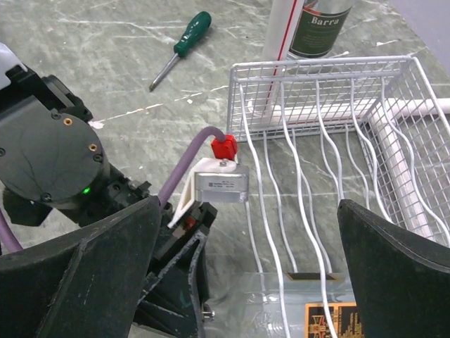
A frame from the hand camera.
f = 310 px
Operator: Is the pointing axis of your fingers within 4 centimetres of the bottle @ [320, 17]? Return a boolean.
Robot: false
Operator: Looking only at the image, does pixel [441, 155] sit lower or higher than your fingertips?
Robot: higher
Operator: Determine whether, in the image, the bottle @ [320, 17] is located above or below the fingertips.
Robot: above
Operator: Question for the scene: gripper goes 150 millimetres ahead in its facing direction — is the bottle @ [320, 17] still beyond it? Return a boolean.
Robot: true
